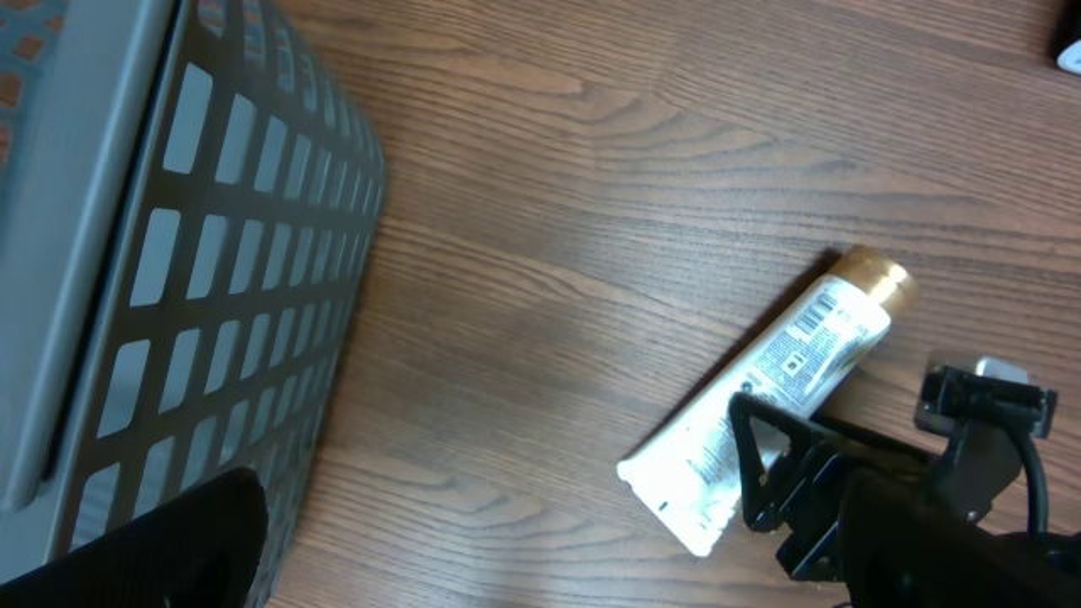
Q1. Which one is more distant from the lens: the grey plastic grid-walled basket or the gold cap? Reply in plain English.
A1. Between the grey plastic grid-walled basket and the gold cap, the more distant from the lens is the gold cap.

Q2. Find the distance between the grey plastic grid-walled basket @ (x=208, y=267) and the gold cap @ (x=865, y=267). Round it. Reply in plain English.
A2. The segment joining the grey plastic grid-walled basket @ (x=208, y=267) and the gold cap @ (x=865, y=267) has a length of 13 inches.

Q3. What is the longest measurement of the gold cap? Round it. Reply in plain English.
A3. The overall length of the gold cap works out to 2 inches.

